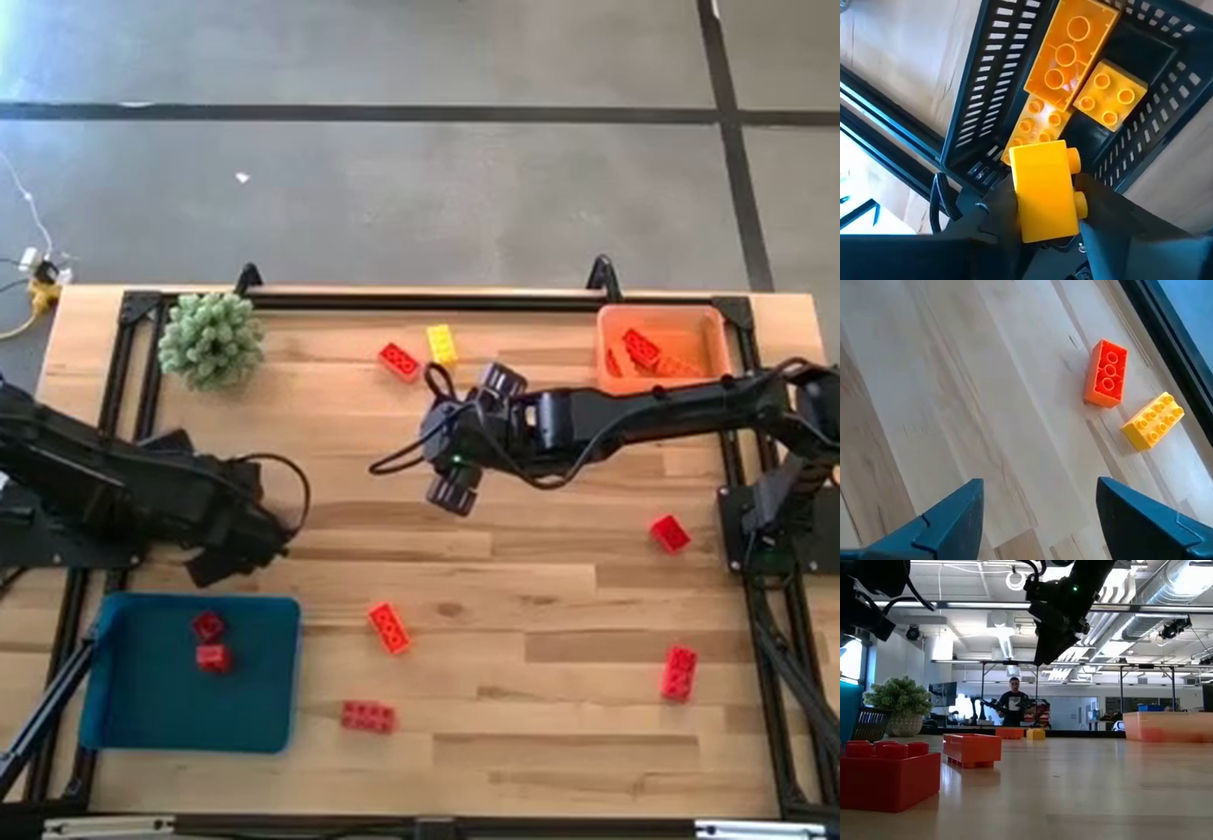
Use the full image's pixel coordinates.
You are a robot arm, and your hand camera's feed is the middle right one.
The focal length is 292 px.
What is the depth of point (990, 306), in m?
0.302
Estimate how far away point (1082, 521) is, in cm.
26.7
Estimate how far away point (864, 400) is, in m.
0.240
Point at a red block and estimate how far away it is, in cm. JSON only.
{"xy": [1107, 371], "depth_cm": 30.6}
